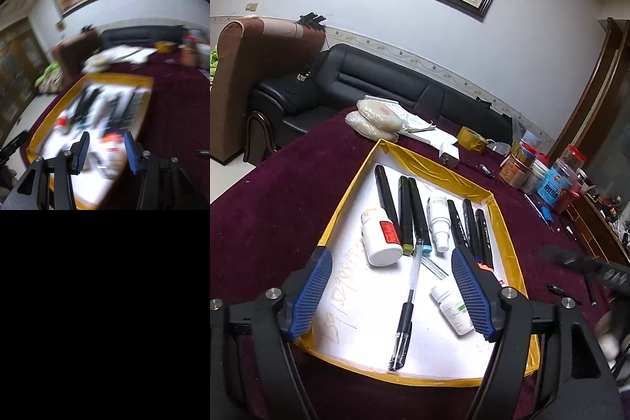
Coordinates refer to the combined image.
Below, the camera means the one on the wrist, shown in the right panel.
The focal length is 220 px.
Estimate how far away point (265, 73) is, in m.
1.013
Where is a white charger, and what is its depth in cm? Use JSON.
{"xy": [450, 155], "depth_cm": 47.5}
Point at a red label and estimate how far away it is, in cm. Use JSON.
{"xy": [390, 232], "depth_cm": 20.0}
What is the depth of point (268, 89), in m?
0.996
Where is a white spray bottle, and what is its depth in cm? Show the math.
Pixel: (439, 222)
Edge pixels: (428, 224), (449, 221)
Apparent span = √((449 − 428)² + (224 − 221)²) = 21 px
Real span ≈ 2.7 cm
Distance from the camera = focal length × real span ÷ apparent span = 220 × 2.7 ÷ 21 = 28.3 cm
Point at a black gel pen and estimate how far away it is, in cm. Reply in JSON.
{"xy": [407, 310], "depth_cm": 17.3}
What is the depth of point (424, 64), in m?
1.520
